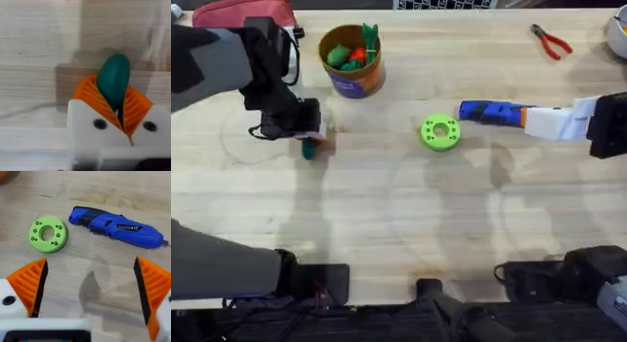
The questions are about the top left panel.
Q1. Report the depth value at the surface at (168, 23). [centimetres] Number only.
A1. 18.3

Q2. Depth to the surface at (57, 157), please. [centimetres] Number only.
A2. 24.8

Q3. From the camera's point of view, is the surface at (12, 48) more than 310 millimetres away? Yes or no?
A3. No

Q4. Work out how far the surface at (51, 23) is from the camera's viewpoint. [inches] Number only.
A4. 6.6

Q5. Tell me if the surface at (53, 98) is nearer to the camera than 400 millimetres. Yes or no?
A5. Yes

